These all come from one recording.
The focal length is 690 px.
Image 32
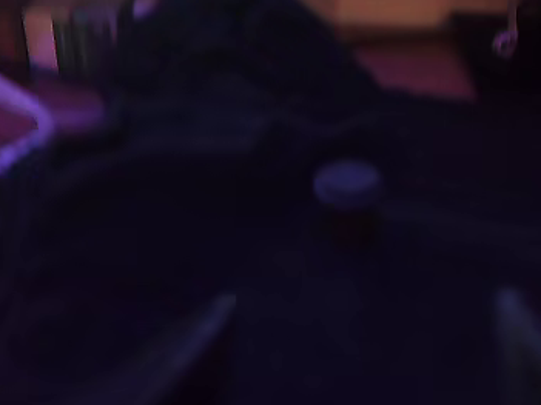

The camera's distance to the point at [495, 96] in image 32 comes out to 51 cm.
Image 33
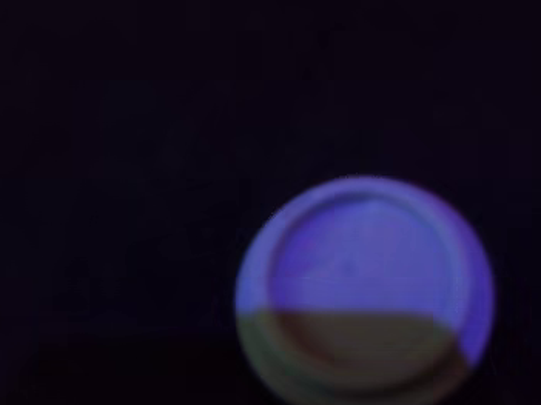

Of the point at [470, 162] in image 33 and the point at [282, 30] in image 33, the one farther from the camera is the point at [282, 30] in image 33.
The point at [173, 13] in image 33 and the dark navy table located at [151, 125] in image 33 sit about 4 cm from each other.
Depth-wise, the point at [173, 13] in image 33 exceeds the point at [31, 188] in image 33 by 3 cm.
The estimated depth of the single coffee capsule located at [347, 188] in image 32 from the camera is 35 cm.
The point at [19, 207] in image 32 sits 35 cm from the camera.
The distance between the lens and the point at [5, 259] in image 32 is 33 cm.
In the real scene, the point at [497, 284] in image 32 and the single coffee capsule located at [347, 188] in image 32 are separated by 9 cm, point to point.
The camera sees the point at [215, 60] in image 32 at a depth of 46 cm.
